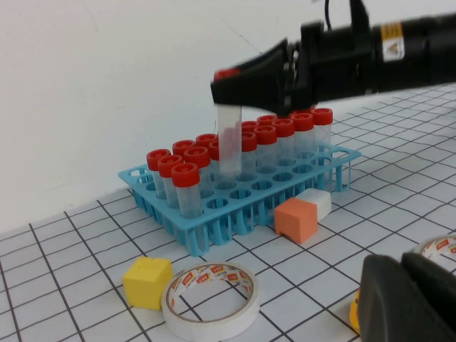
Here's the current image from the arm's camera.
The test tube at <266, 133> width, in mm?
About 24 millimetres
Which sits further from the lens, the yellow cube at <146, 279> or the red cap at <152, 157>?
The red cap
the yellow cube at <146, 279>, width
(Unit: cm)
About 4.2 centimetres
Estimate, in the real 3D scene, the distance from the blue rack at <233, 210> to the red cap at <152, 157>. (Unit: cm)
About 11.9 centimetres
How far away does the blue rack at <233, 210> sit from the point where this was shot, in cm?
About 49.1 centimetres
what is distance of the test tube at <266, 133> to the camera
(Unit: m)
About 0.534 metres
